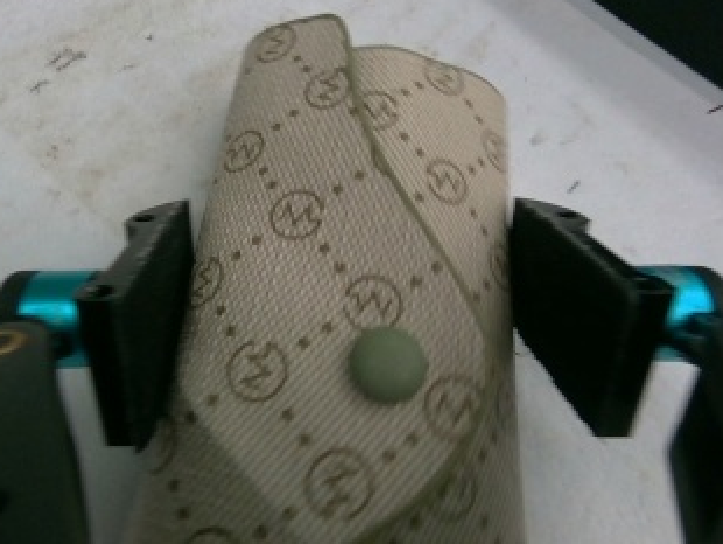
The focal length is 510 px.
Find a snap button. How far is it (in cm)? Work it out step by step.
Pixel: (388, 363)
Endpoints: (348, 365), (427, 365)
Apparent size = 427 - 348 = 79 px
Real size ≈ 1.1 cm
Depth = focal length × real size / apparent size = 510 × 1.1 / 79 = 7.1 cm
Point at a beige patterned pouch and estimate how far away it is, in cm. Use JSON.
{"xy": [341, 335], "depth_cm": 7.5}
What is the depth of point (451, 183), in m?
0.088
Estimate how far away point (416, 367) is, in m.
0.072
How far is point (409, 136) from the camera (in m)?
0.088
